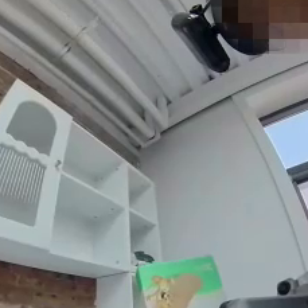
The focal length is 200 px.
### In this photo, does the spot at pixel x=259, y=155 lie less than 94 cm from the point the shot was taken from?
No.

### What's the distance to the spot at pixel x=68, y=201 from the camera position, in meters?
Roughly 0.930 m.

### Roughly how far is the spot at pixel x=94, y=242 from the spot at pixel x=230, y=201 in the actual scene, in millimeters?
Roughly 991 mm.

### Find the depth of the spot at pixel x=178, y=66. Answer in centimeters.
Roughly 204.0 cm.

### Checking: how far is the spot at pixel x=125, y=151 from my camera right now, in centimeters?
Roughly 211.1 cm.

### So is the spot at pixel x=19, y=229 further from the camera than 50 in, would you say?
No.

